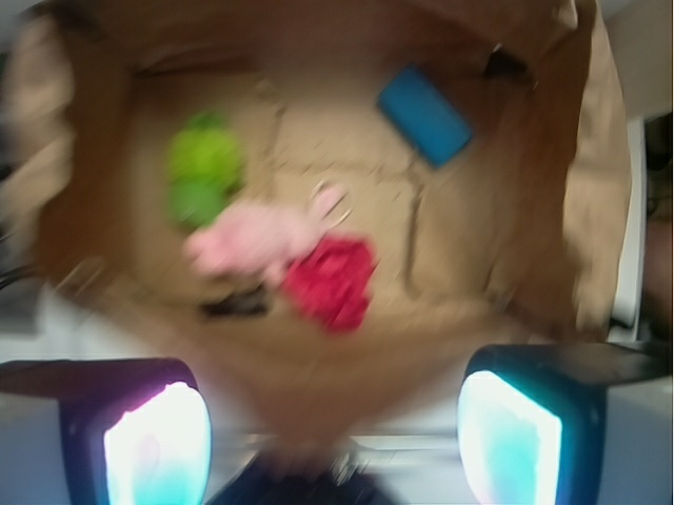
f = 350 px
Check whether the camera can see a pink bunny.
yes
